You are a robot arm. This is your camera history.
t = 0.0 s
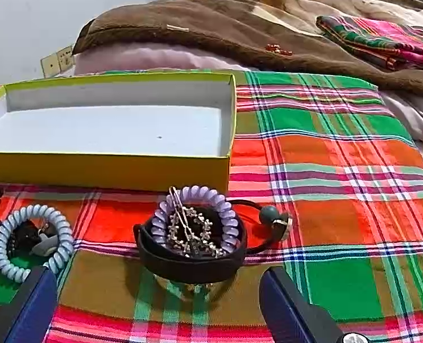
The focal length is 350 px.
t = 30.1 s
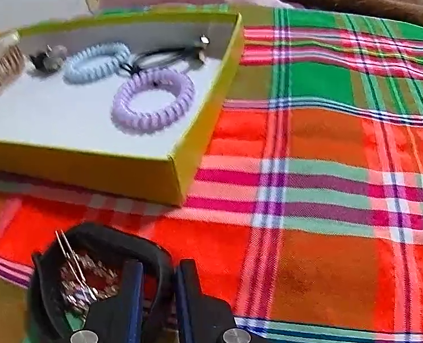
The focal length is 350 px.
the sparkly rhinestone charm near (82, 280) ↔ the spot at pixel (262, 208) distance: 86 mm
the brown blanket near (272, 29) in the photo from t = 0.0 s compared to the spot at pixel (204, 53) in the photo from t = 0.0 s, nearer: the spot at pixel (204, 53) in the photo from t = 0.0 s
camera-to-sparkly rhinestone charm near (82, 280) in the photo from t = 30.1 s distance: 131 mm
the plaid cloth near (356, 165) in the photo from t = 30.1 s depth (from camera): 171 mm
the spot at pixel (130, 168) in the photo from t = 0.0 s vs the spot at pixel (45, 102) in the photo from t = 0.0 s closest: the spot at pixel (130, 168) in the photo from t = 0.0 s
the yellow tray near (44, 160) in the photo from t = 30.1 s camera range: 168 mm
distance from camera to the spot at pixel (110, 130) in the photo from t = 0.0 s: 323 mm
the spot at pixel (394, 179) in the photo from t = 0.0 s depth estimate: 262 mm
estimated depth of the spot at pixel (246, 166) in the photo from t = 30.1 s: 179 mm
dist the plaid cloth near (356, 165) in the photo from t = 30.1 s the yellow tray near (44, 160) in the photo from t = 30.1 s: 163 mm
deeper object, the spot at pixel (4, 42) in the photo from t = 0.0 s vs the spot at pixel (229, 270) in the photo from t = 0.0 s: the spot at pixel (4, 42) in the photo from t = 0.0 s
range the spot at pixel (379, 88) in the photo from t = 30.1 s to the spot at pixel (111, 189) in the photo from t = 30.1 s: 184 mm
